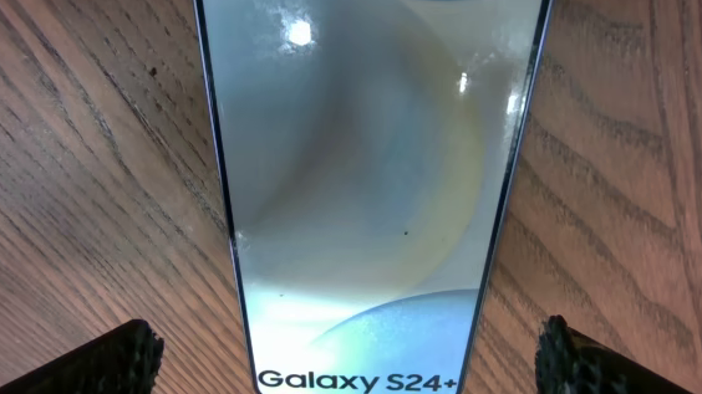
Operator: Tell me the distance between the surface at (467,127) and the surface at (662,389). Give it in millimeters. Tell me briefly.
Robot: Straight-line distance, the surface at (467,127) to the surface at (662,389): 62 mm.
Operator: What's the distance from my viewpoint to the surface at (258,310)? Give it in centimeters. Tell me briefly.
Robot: The surface at (258,310) appears at a camera distance of 12.4 cm.
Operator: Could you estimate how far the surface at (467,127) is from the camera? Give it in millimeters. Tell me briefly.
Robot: In this image, the depth of the surface at (467,127) is roughly 96 mm.
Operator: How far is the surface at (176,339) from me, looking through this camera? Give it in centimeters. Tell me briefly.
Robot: The surface at (176,339) sits 14.4 cm from the camera.
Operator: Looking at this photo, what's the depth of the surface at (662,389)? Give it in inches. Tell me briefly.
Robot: From the viewpoint of this photo, the surface at (662,389) is 2.5 in away.
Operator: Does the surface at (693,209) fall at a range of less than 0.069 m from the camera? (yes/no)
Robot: no
